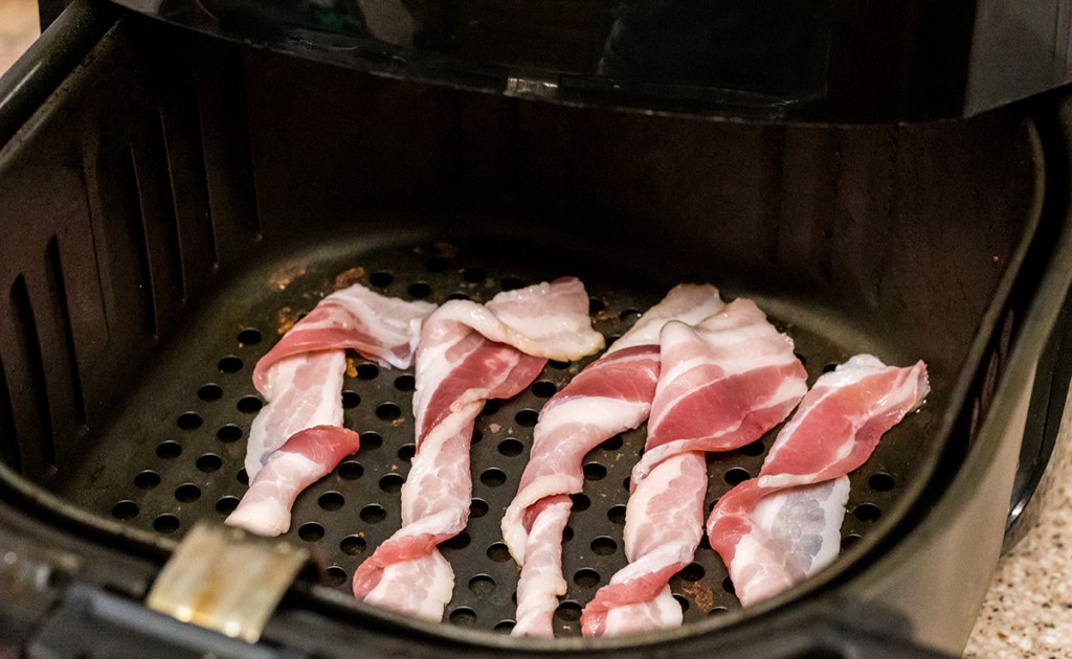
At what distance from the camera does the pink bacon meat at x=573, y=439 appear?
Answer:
about 55.6 cm
